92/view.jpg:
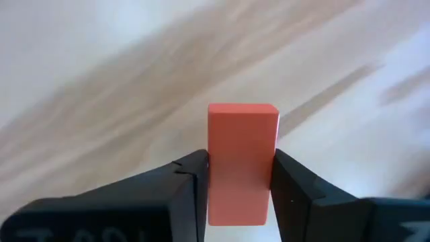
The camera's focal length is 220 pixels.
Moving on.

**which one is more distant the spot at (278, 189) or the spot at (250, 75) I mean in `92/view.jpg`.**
the spot at (250, 75)

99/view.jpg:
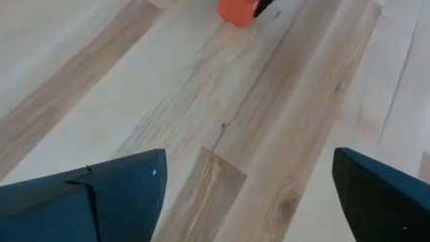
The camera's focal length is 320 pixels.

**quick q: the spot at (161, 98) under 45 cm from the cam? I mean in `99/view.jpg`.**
yes

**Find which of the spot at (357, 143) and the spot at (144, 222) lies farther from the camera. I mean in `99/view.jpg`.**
the spot at (357, 143)

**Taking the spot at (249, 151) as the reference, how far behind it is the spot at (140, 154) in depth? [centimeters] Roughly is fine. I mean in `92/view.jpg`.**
4 cm

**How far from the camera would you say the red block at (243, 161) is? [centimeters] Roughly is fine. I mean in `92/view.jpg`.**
10 cm

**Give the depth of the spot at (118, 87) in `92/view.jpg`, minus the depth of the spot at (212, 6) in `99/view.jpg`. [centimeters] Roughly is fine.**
-17 cm

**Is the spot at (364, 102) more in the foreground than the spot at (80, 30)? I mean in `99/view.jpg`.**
no

